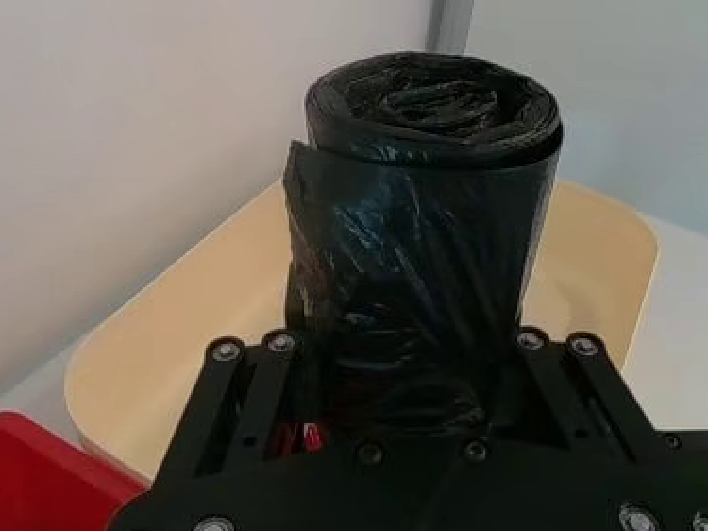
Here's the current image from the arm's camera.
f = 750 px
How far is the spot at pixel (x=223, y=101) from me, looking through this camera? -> 55.0cm
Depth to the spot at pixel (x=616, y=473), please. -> 11.0cm
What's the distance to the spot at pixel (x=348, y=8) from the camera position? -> 65.3cm
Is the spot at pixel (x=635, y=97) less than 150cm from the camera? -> Yes
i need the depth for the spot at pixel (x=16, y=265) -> 44.0cm
